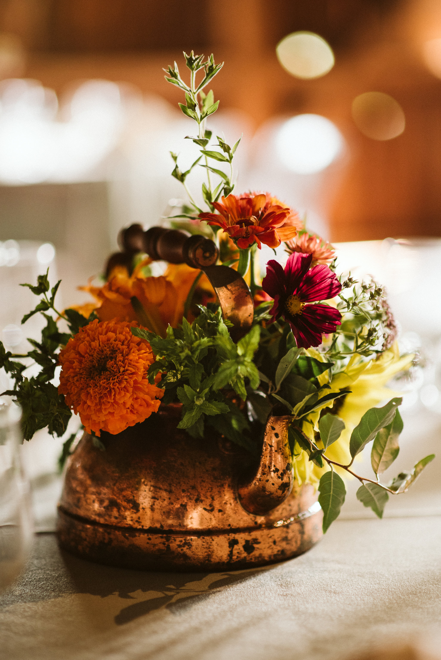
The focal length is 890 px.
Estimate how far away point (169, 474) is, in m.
0.581
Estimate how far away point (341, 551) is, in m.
0.629
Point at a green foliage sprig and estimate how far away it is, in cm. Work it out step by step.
Pixel: (203, 136)
Edges: (191, 51), (210, 210)
Size in pixels = sqrt((210 - 191)**2 + (210 - 51)**2) = 160 px
Physical size ~ 10.4 cm
Depth = focal length * physical size / size in pixels = 890 * 10.4 / 160 = 57.9 cm
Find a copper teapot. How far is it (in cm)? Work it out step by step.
Pixel: (184, 471)
Edges: (187, 569), (189, 236)
Size in pixels = sqrt((189 - 187)**2 + (569 - 236)**2) = 333 px
Physical size ~ 22.0 cm
Depth = focal length * physical size / size in pixels = 890 * 22.0 / 333 = 58.8 cm
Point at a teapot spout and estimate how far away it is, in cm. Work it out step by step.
Pixel: (269, 471)
Edges: (256, 514), (286, 415)
Size in pixels = sqrt((286 - 256)**2 + (514 - 415)**2) = 103 px
Physical size ~ 6.6 cm
Depth = focal length * physical size / size in pixels = 890 * 6.6 / 103 = 57.0 cm
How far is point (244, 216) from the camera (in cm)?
56.6
